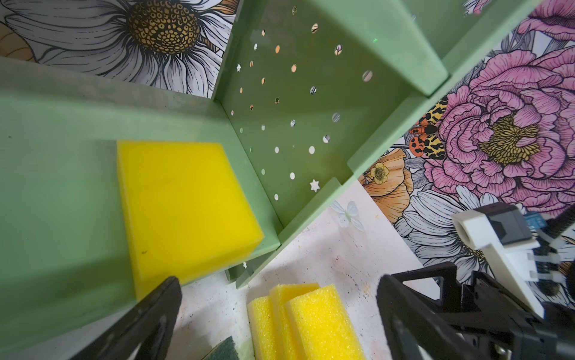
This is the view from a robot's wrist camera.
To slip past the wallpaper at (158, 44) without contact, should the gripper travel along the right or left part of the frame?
right
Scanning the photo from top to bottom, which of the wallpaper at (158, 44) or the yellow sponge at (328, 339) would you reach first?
the wallpaper
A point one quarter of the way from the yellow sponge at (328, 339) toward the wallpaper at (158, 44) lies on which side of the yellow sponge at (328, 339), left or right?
left
